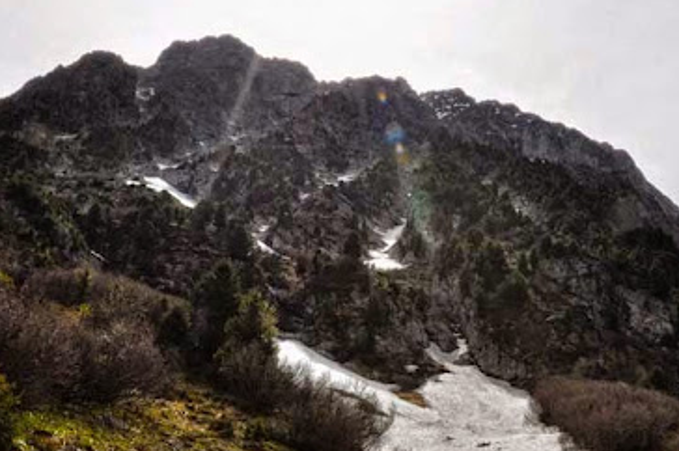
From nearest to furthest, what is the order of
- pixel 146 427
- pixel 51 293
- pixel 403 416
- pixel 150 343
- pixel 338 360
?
pixel 146 427 → pixel 150 343 → pixel 51 293 → pixel 403 416 → pixel 338 360

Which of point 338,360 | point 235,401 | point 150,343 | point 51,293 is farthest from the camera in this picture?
point 338,360

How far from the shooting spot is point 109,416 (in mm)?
20139

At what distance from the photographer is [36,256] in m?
53.4

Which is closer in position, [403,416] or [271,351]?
[271,351]

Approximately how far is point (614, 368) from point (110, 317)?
213 feet

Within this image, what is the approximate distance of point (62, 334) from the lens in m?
20.5

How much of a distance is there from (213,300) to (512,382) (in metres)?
47.1

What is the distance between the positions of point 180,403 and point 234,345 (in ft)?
27.9

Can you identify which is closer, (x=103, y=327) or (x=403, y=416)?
(x=103, y=327)

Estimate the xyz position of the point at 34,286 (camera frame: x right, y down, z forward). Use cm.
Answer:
(-1875, 407, 3971)

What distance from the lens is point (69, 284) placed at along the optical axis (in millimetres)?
42448

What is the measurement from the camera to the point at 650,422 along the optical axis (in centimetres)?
3377

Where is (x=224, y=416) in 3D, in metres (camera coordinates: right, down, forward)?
(-5.04, 8.70, 26.61)

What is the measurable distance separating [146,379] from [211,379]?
12.2 m

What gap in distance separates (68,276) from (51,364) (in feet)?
86.0

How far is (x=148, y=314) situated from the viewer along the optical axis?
145 ft

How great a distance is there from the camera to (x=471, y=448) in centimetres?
4183

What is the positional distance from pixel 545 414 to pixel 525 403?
32.9ft

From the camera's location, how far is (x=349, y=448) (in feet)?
86.8

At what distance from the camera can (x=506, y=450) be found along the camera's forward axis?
3992cm

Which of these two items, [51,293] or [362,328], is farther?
[362,328]

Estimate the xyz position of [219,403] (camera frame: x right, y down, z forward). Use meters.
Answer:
(-5.87, 9.01, 29.63)
